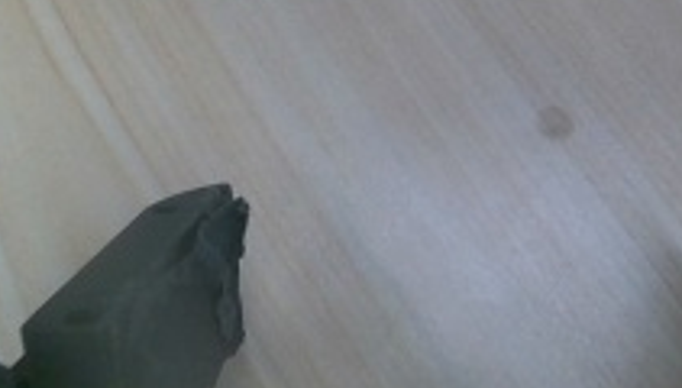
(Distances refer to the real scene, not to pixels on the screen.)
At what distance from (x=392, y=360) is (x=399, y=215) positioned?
0.079 ft

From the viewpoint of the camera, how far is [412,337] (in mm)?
111

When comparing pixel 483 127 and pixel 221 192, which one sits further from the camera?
pixel 483 127

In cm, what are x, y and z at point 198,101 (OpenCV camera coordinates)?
(-2.5, -1.7, 13.0)

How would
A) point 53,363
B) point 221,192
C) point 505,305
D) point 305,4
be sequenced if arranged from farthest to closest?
point 305,4 → point 505,305 → point 221,192 → point 53,363

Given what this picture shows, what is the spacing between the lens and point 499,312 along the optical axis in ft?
0.363

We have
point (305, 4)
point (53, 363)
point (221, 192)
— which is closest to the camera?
point (53, 363)

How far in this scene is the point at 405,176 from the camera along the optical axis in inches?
4.74

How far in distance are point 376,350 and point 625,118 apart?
0.059 metres

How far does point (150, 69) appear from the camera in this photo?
0.438 feet

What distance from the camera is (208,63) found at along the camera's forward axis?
13.3 centimetres

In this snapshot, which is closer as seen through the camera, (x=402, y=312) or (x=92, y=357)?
(x=92, y=357)

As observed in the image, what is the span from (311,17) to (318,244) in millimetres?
44

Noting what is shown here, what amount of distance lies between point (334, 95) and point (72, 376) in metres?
0.074

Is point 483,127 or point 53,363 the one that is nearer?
point 53,363

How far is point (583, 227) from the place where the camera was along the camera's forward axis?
0.114 meters

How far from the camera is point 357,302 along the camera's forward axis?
11.4 cm

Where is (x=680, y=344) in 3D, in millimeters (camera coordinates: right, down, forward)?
(54, 24, 106)

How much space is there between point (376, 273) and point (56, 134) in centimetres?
6.2

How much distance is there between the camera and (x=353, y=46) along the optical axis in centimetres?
13.0

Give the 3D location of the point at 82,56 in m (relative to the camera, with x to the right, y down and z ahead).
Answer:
(-0.047, -0.025, 0.136)

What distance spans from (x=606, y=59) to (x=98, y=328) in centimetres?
9.8

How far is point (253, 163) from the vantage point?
124 mm
